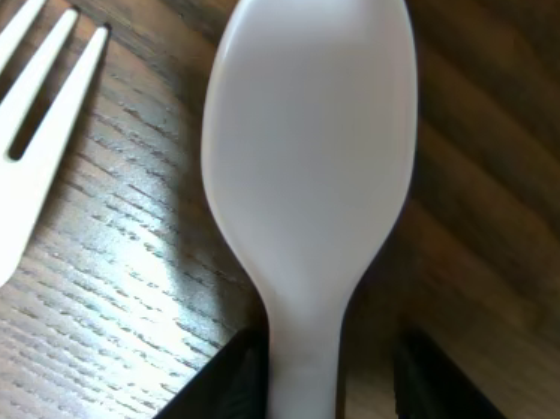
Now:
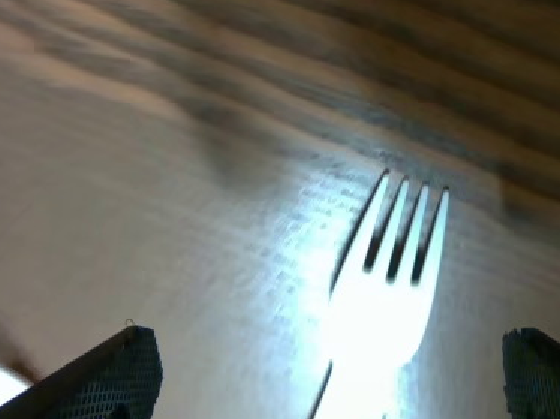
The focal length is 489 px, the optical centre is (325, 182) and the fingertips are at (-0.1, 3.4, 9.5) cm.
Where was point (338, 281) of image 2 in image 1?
out of view
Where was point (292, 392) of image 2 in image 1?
out of view
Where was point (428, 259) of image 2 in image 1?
[46, 125]
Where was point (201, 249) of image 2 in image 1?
out of view
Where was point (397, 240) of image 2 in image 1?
out of view
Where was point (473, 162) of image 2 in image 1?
out of view
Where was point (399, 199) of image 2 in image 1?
[19, 18]
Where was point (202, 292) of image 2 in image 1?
out of view
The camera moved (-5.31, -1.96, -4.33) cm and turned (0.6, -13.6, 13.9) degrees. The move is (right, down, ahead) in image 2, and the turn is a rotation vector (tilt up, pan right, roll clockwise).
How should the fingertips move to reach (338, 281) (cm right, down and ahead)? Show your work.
Same point in image 1: out of view, so can't triangulate
Depth by eye ≈ 13.4 cm
Right of the camera = (x − centre x) × depth / focal length = (338 − 325) × 13.4 / 489 = 0.4 cm
Down from the camera = (y − centre y) × depth / focal length = (281 − 182) × 13.4 / 489 = 2.7 cm
From the fingertips = (right, down, depth) − fingertips = (0.4, 2.7, 13.4) − (-0.1, 3.4, 9.5) = (0.5, -0.7, 3.9) cm
Between the fingers? no
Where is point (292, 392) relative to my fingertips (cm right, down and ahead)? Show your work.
Same point in image 1: out of view, so can't triangulate
Depth by eye ≈ 15.3 cm
Right of the camera = (x − centre x) × depth / focal length = (292 − 325) × 15.3 / 489 = -1.0 cm
Down from the camera = (y − centre y) × depth / focal length = (392 − 182) × 15.3 / 489 = 6.6 cm
From the fingertips = (right, down, depth) − fingertips = (-1.0, 6.6, 15.3) − (-0.1, 3.4, 9.5) = (-0.9, 3.2, 5.8) cm
Between the fingers? no
